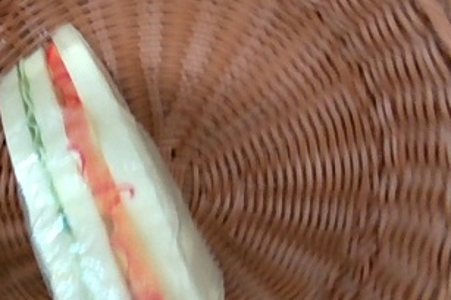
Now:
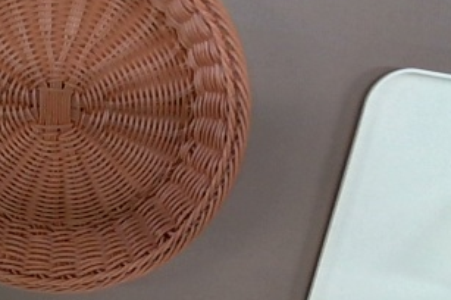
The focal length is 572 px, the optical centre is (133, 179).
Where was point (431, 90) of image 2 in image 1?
out of view
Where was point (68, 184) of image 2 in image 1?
out of view
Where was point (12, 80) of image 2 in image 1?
hidden
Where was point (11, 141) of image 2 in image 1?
hidden
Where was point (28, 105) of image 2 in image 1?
hidden
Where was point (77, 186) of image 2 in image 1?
out of view
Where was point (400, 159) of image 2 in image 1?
out of view
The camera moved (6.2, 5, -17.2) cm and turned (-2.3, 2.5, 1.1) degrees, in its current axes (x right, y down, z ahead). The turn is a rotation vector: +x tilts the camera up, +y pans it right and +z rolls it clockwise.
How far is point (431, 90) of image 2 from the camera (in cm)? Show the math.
Match in image 1: out of view, so can't triangulate
Estimated depth ~ 47.1 cm
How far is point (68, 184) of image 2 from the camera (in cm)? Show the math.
Match in image 1: out of view, so can't triangulate
Estimated depth ~ 48.2 cm
